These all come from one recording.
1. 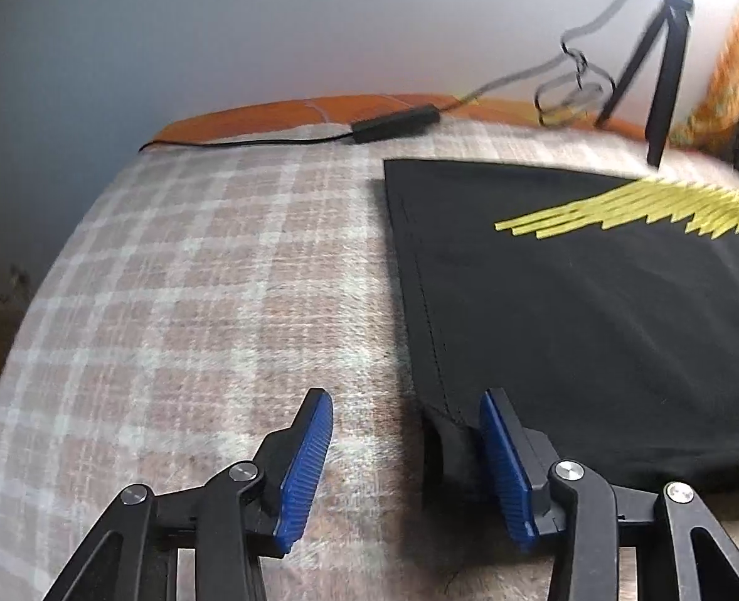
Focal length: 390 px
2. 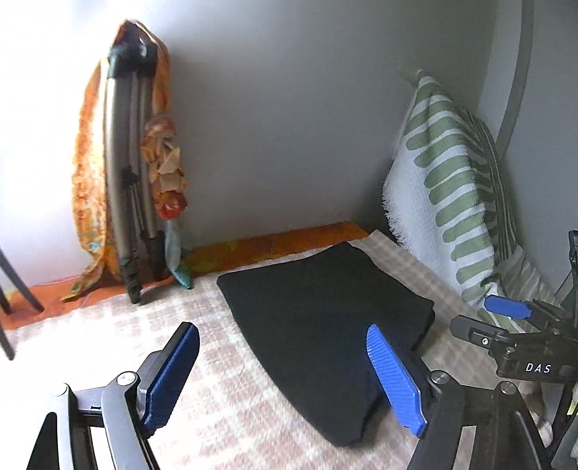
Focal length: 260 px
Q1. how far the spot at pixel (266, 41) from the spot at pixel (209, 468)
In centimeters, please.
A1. 49.8 cm.

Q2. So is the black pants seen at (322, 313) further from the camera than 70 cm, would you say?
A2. No.

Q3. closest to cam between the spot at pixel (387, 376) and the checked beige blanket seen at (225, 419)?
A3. The spot at pixel (387, 376).

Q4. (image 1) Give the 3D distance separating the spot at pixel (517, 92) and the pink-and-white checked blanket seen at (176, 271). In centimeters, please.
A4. 35.1 cm.

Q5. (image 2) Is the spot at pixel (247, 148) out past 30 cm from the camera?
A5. Yes.

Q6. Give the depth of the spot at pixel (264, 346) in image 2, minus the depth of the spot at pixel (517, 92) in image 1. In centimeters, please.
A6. -6.4 cm.

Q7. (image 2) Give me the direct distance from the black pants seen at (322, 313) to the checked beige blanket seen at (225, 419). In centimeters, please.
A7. 17.8 cm.

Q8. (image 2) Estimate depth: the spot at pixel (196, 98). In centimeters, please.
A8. 29.3 cm.

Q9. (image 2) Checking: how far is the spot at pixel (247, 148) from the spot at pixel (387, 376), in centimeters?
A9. 36.8 cm.

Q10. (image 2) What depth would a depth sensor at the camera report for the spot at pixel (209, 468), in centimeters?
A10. 15.5 cm.

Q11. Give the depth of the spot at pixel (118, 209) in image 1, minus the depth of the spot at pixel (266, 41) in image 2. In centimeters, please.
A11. -5.1 cm.

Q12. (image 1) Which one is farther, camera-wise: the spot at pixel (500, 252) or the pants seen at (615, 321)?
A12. The spot at pixel (500, 252).

